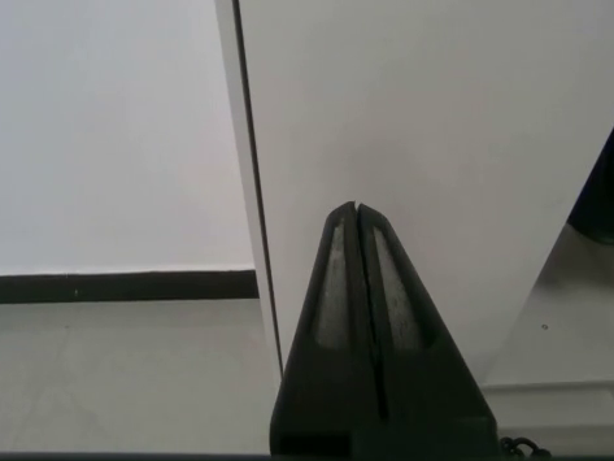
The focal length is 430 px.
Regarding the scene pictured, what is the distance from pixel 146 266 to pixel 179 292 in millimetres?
67

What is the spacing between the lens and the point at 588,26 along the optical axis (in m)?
0.205

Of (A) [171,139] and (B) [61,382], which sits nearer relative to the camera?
(A) [171,139]

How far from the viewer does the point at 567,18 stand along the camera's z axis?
0.203m

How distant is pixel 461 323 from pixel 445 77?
0.225 meters

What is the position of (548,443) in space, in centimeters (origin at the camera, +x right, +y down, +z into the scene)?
(30.4, 26.8, 52.3)

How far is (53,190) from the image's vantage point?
56.7cm

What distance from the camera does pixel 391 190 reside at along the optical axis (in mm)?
265

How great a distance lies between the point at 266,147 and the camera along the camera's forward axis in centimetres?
24.1

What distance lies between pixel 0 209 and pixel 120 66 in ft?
0.947

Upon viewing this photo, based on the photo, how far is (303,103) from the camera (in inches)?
8.84

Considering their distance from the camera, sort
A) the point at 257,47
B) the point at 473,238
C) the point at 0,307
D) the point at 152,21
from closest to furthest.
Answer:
the point at 257,47
the point at 473,238
the point at 152,21
the point at 0,307

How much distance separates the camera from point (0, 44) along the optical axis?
17.72 inches

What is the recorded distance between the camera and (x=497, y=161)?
255 mm

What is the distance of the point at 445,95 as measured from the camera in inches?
8.89

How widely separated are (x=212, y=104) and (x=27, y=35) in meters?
0.189

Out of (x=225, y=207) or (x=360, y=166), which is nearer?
(x=360, y=166)

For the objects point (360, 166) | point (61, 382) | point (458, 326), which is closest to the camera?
point (360, 166)

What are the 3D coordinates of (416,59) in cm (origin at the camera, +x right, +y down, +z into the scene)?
(5.4, -8.5, 21.2)

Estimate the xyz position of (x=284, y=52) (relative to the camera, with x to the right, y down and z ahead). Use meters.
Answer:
(-0.011, -0.085, 0.207)

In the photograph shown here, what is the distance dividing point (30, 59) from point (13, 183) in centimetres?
18.0

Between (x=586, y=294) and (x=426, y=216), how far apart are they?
38.4 cm

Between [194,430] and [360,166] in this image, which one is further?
[194,430]
